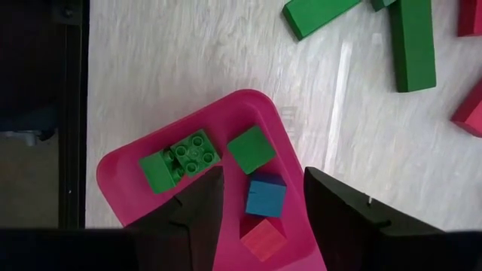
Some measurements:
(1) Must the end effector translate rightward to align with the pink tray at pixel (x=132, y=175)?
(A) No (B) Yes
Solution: (A)
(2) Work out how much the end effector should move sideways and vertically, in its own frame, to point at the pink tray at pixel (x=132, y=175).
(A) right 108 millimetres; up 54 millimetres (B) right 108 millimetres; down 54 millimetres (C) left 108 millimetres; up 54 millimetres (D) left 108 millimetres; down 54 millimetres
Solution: (D)
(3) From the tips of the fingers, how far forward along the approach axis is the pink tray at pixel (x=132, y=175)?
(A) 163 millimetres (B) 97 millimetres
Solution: (B)
